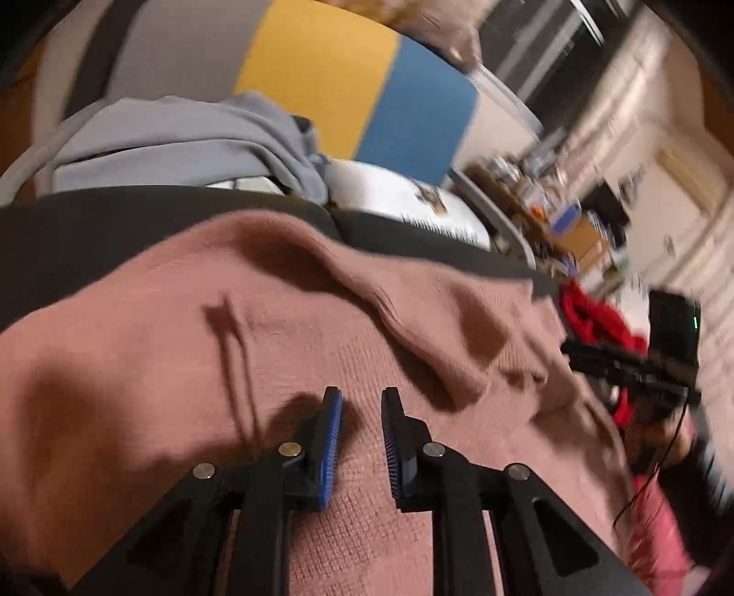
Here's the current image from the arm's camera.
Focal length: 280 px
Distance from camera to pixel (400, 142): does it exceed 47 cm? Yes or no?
yes

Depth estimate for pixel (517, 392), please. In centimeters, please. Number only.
20.5

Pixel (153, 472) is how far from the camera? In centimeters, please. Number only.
8.7

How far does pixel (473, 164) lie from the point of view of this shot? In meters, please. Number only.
1.224

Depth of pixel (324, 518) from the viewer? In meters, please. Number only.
0.097

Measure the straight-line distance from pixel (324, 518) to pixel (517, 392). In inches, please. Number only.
7.2

